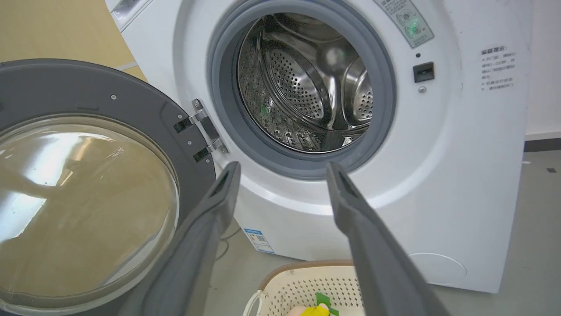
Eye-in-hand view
Prompt: What is the direct line distance between the surface at <313, 304> and the surface at <495, 267>? [mm]
Response: Around 374 millimeters.

Prompt: Depth estimate for the surface at <252, 141>, please. [mm]
Response: I'd estimate 489 millimeters.

Prompt: From where this photo was taken, how far away is the surface at <350, 206>? [mm]
Response: 85 millimeters from the camera.

Prompt: Camera-to-surface at <313, 304> range? [mm]
Response: Roughly 510 millimeters.

Prompt: How far is the surface at <382, 154> from where the picture was taken? [mm]
Response: About 349 millimeters.

Prompt: What's the range from the camera to the surface at <141, 161>? [mm]
Response: Depth: 387 millimeters.

Prompt: At what distance from the camera does the surface at <57, 191> appear? [mm]
Response: Roughly 316 millimeters.

Prompt: For the log: distance between the surface at <382, 154> and the surface at <350, 206>? [mm]
Response: It's about 301 millimeters.

